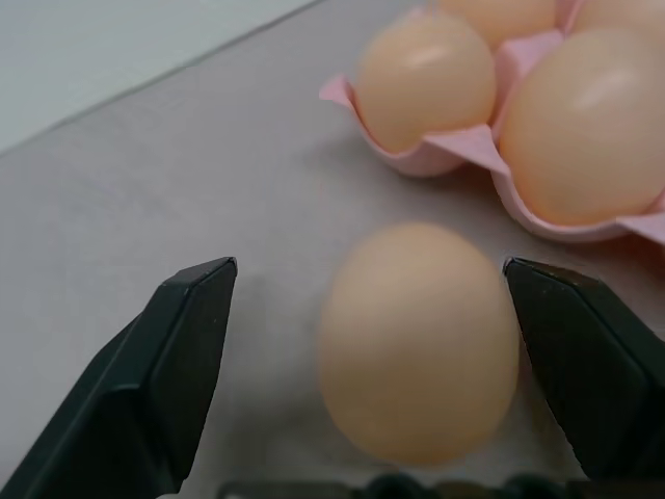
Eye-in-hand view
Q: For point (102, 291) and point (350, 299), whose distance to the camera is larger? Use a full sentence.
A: From the camera's viewpoint, the farther of point (102, 291) and point (350, 299) is point (102, 291).
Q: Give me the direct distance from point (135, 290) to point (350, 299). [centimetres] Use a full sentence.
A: The direct distance between point (135, 290) and point (350, 299) works out to 6.7 cm.
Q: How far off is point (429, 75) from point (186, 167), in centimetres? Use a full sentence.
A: The direct distance between point (186, 167) and point (429, 75) works out to 8.5 cm.
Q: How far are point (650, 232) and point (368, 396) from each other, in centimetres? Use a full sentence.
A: The Euclidean distance from point (650, 232) to point (368, 396) measures 6.5 cm.
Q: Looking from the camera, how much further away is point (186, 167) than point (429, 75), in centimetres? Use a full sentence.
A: Relative to point (429, 75), point (186, 167) is further back by 4.2 cm.
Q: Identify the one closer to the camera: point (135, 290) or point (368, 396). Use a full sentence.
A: Looking at point (135, 290) and point (368, 396), what sits nearer the lens is point (368, 396).
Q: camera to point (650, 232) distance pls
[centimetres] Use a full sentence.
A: As far as I can tell, point (650, 232) is 8.1 cm from the camera.
